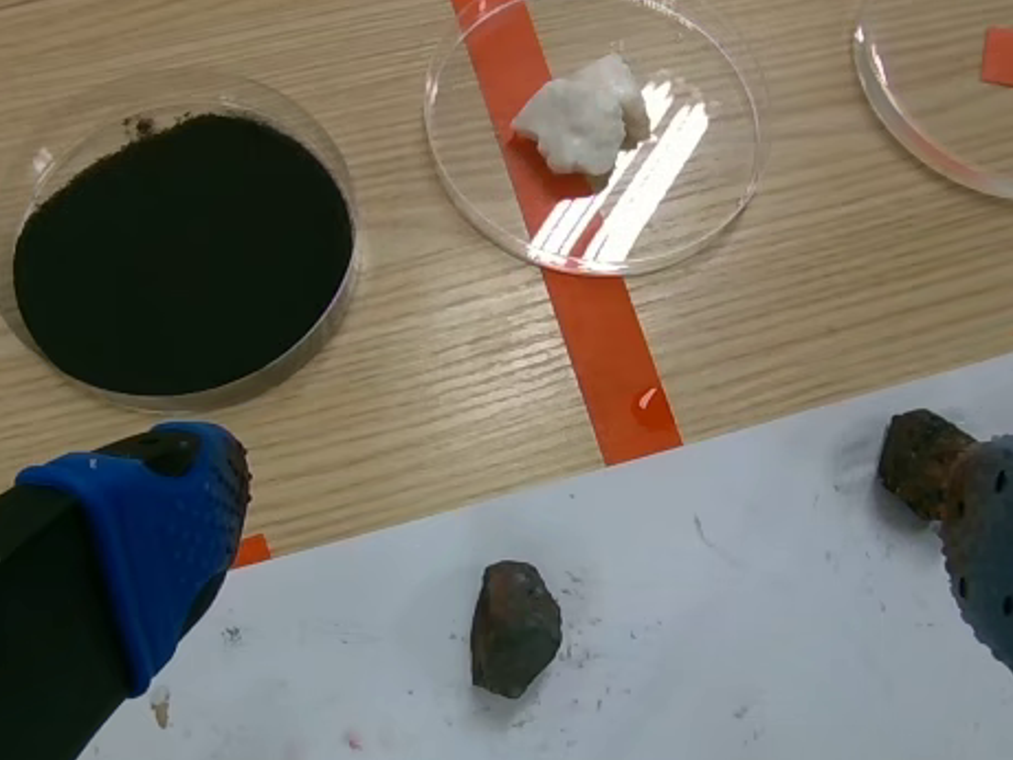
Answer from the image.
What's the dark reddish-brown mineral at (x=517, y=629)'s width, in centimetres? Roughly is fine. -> 2 centimetres wide.
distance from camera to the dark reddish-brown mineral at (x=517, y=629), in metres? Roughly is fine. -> It's roughly 0.18 metres from the lens.
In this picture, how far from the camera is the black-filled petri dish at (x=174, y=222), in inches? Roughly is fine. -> Looks like 9 inches.
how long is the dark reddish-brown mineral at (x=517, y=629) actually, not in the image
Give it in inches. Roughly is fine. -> Looks like 1 inch.
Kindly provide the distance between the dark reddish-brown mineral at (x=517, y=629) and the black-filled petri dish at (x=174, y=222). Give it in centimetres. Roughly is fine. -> My estimate is 13 centimetres.
